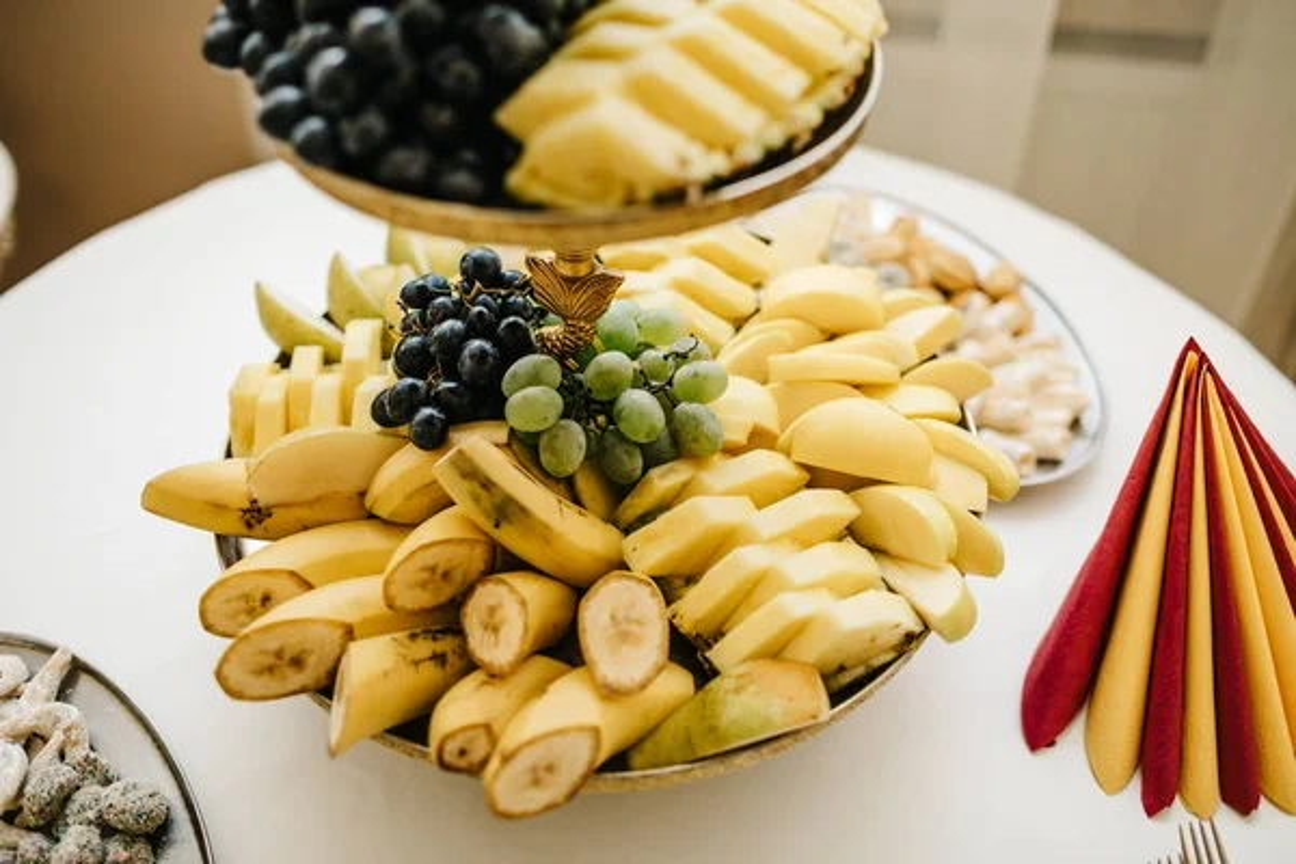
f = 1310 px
[request] How wide should I open the fingers to get around the green grape bunch at (621, 398)? Report lengths in inches.
[reply] 3.9
[request] Could you tell me how long the white plate at (1029, 292) is in the real world? Report lengths in inches.
[reply] 9.1
[request] How wide is the sliced banana at (623, 631) where the fingers would close on it? Report lengths in inches.
[reply] 1.4
[request] If I'm looking through this camera, how far away is the sliced banana at (623, 631)? Report lengths in inches.
[reply] 20.8
[request] Which of the white plate at (1029, 292) and the green grape bunch at (621, 398) is the camera farther from?
[reply] white plate
[request] How long does the red napkin at (1171, 631) measure from end to end? Report lengths in inches.
[reply] 7.7
